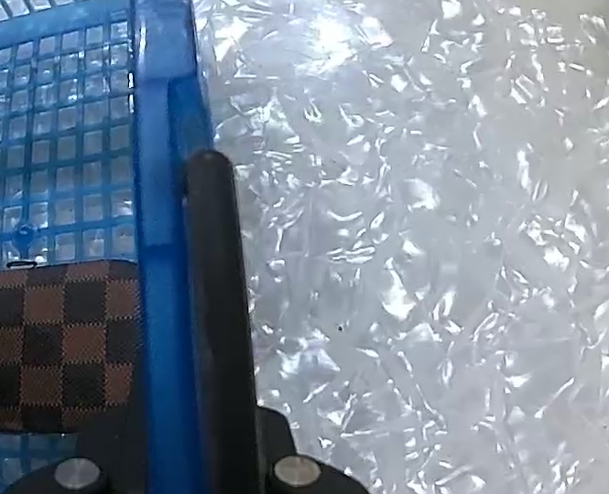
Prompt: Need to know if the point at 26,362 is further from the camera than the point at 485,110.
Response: No.

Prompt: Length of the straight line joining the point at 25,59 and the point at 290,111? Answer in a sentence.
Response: The distance is about 130 millimeters.

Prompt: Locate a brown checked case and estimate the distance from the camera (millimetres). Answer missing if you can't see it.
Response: 20,343, 177 millimeters

